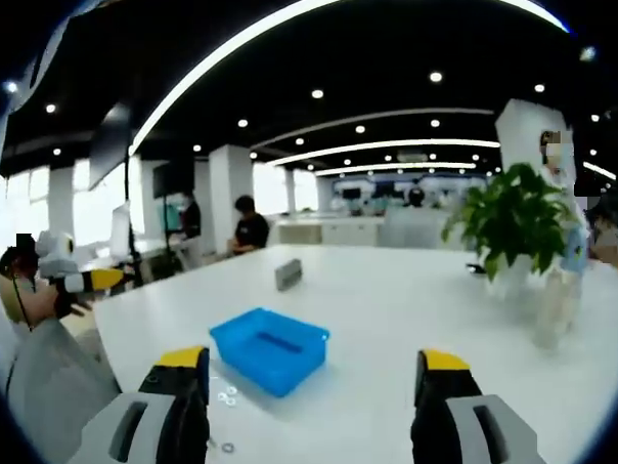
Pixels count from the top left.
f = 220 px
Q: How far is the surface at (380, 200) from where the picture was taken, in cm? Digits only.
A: 507
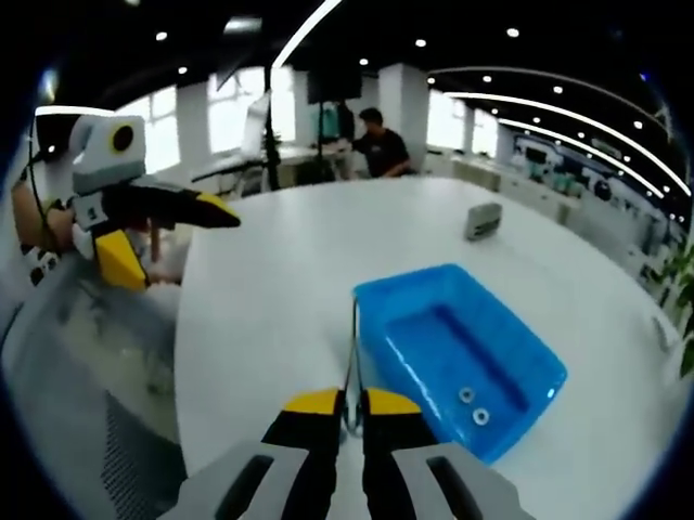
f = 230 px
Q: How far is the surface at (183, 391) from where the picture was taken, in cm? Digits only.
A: 15
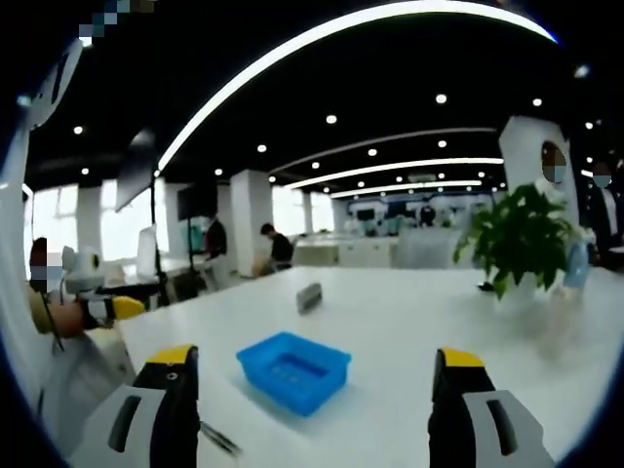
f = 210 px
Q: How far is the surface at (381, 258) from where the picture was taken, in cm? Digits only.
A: 261
